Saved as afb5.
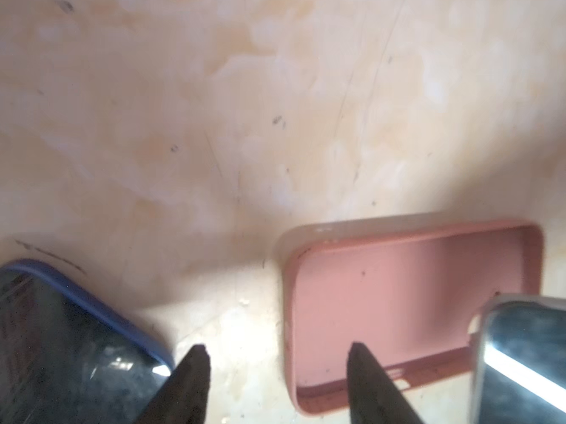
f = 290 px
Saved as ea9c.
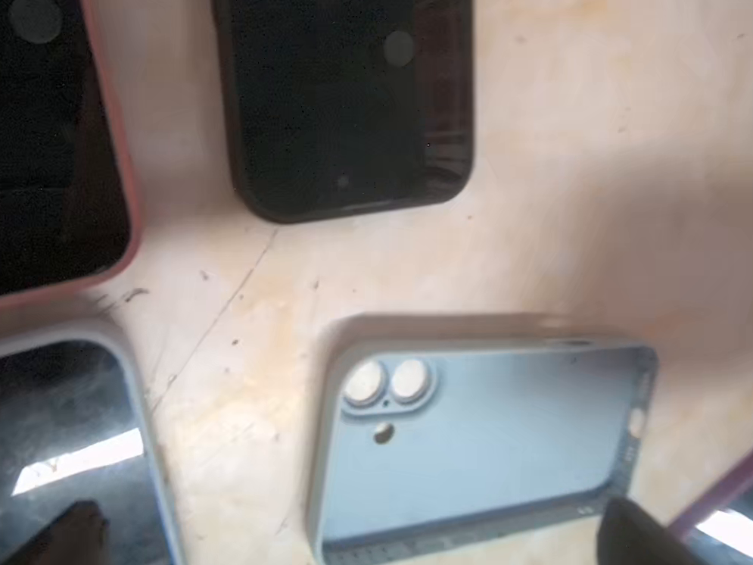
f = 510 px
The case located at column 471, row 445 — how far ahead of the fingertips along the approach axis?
7.8 centimetres.
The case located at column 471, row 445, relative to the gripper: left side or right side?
Right.
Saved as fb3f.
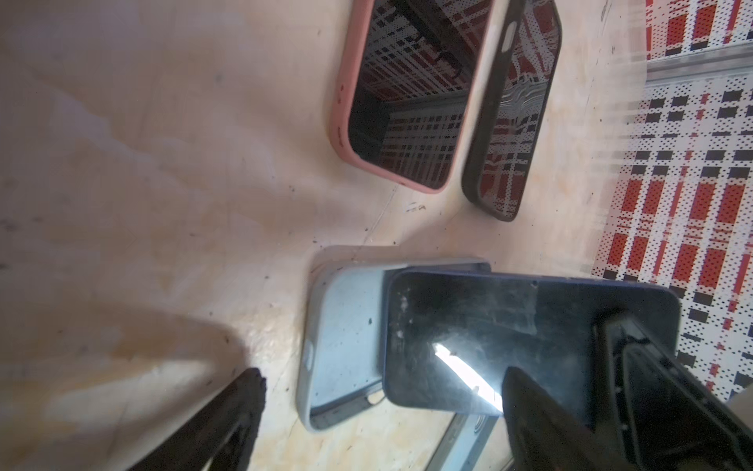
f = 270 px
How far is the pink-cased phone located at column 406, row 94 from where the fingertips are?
10.9 centimetres.
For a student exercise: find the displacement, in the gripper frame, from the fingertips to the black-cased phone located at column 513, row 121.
9.2 centimetres to the right, then 7.0 centimetres up, then 12.9 centimetres forward.
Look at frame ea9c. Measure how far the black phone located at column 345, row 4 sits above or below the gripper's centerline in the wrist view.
7.9 centimetres up.
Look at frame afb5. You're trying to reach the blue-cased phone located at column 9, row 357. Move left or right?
Left.
